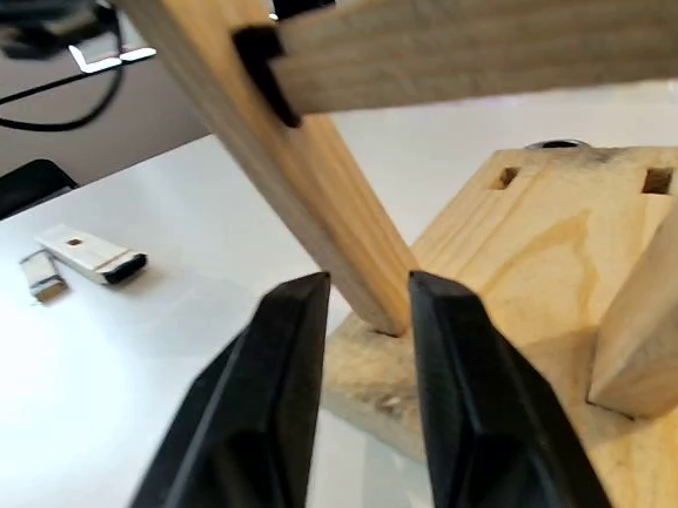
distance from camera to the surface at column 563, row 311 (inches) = 5
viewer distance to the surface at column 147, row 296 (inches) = 11
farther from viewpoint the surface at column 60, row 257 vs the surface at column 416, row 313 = surface at column 60, row 257
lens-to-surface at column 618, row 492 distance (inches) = 3
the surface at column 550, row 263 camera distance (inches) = 6
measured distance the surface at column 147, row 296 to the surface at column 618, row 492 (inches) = 11
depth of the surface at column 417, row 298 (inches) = 3
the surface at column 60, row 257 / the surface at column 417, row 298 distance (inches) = 16
